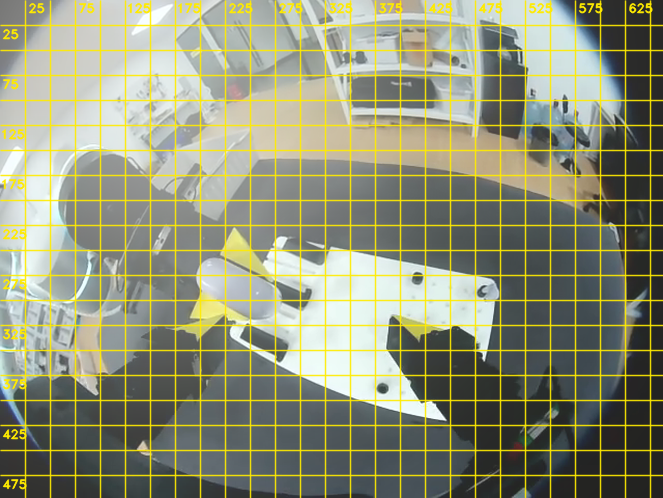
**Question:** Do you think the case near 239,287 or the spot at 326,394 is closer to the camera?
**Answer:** case near 239,287

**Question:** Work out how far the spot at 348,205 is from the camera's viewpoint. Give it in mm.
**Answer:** 319

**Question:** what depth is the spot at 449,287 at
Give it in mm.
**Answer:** 204

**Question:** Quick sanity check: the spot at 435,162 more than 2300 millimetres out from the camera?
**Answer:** no

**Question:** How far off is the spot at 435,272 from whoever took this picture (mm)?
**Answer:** 219

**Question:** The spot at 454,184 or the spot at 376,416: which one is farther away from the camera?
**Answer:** spot at 454,184

